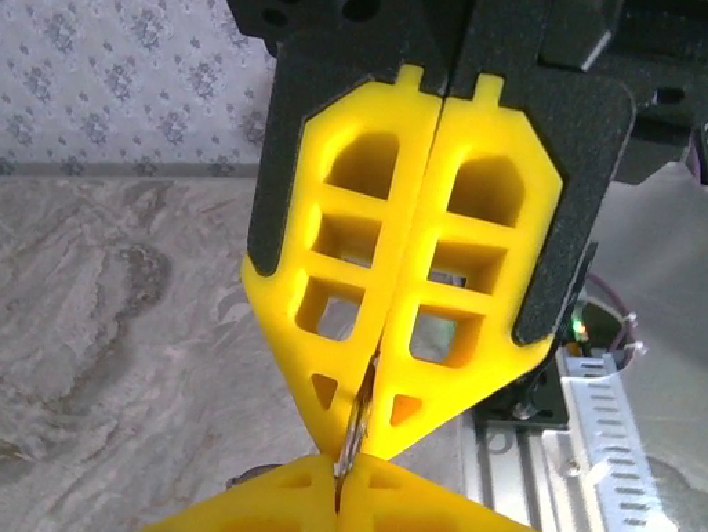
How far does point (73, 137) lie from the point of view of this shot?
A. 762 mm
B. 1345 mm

A.

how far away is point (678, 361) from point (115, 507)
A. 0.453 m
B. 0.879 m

A.

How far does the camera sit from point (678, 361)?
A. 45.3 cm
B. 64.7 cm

A.

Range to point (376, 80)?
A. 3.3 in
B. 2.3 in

A.

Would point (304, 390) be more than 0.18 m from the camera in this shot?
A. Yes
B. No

B.

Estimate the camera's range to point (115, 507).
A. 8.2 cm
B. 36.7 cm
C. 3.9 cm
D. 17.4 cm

B.

